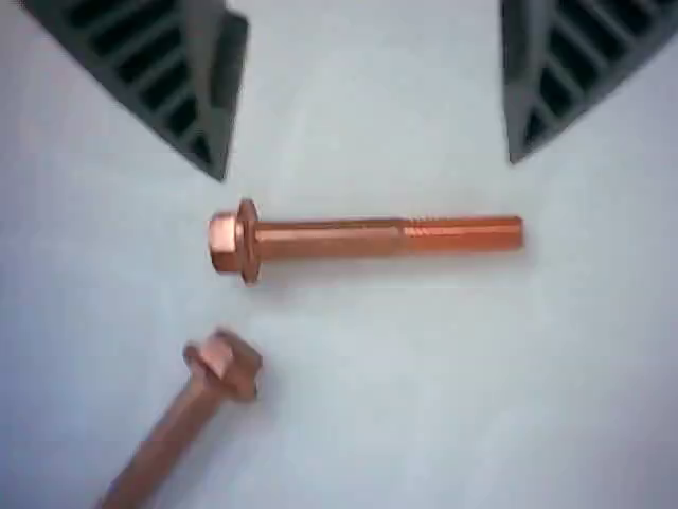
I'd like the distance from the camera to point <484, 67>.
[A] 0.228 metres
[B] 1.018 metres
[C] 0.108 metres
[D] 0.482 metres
[A]
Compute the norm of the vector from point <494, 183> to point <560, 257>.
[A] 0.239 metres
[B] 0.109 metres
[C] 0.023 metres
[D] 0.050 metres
[D]
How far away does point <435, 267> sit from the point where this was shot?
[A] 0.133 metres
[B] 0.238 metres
[B]
